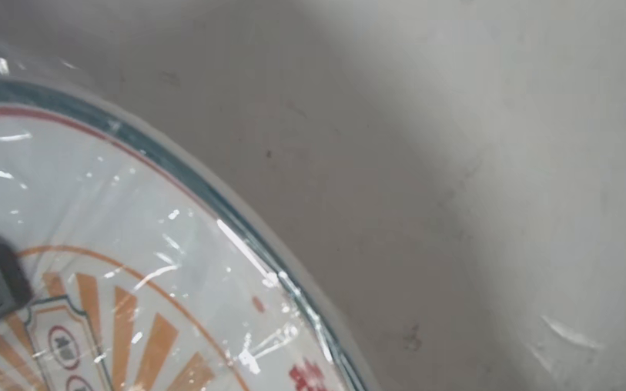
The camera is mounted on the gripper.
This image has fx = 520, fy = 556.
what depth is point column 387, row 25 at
The depth is 0.102 metres.

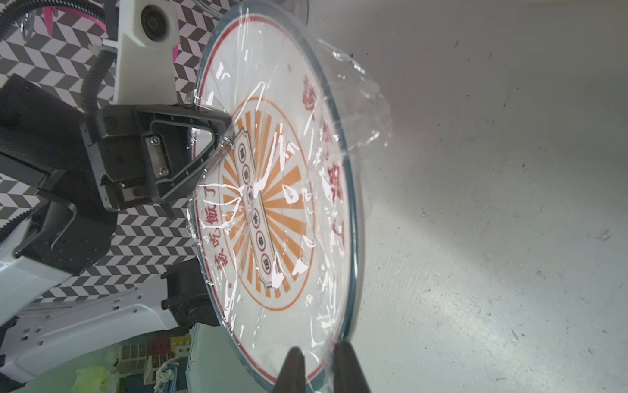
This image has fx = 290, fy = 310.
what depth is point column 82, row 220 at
The depth is 0.250 metres.

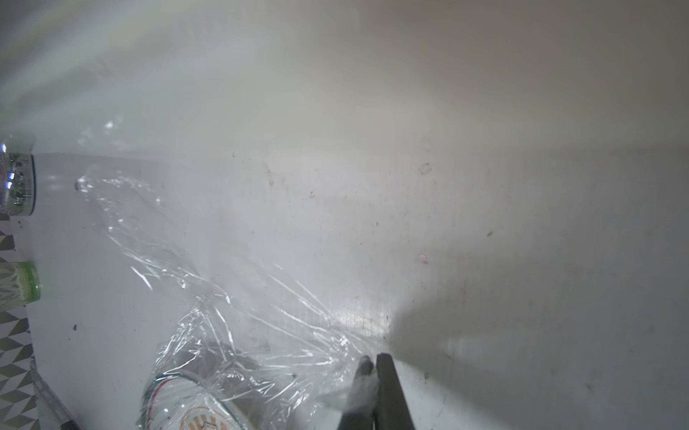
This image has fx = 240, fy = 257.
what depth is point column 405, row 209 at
The depth is 0.092 metres.

